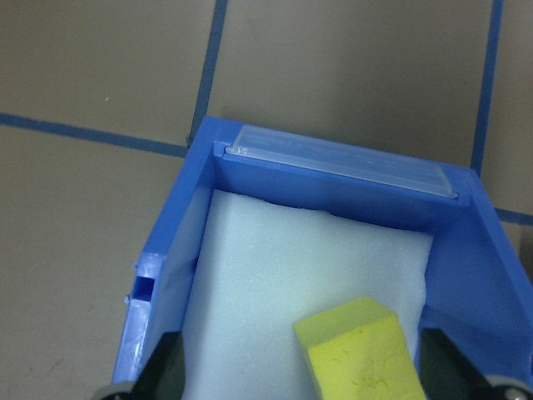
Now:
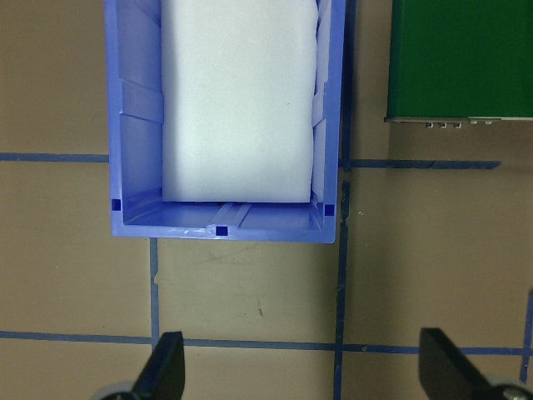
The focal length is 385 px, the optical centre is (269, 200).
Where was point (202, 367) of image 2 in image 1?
out of view
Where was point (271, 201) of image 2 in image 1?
out of view
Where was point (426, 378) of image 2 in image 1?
on the gripper
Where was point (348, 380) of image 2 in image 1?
out of view
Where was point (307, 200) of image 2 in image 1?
out of view
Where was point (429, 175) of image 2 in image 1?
out of view
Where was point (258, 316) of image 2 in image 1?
out of view
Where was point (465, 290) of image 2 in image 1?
out of view
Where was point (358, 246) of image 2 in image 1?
out of view
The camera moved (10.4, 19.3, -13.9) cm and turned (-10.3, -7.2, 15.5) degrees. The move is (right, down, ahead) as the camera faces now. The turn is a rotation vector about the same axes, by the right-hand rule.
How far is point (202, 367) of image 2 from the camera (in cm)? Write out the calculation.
Match in image 1: out of view, so can't triangulate
Estimated depth ≈ 51.4 cm
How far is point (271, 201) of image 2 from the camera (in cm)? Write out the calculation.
Match in image 1: out of view, so can't triangulate
Estimated depth ≈ 44.3 cm
